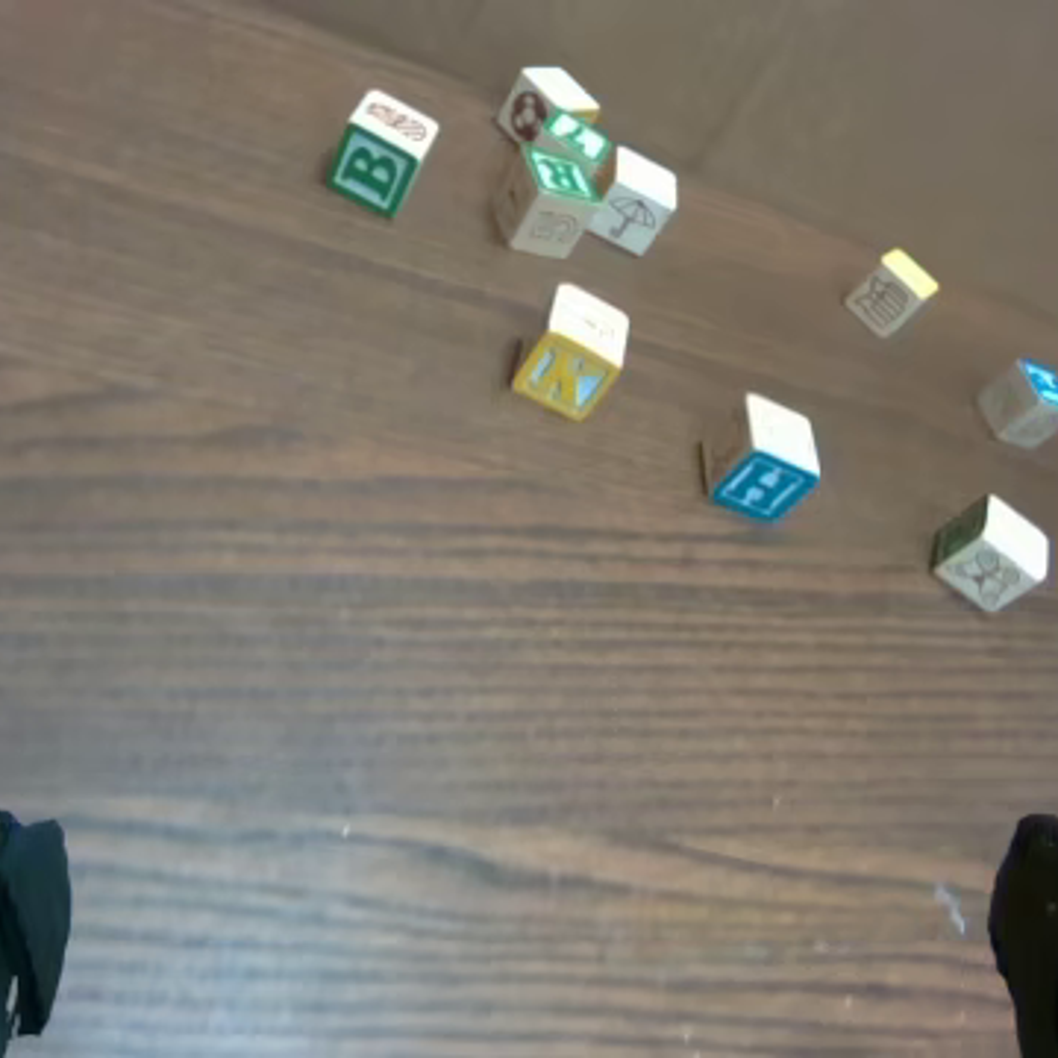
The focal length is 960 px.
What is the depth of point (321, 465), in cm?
28.7
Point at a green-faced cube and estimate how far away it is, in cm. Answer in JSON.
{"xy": [389, 136], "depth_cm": 35.3}
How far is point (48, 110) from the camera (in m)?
0.326
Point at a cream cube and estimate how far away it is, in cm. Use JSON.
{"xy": [991, 545], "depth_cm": 37.7}
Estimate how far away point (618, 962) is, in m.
0.234
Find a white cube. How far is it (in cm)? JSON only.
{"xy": [639, 186], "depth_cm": 41.8}
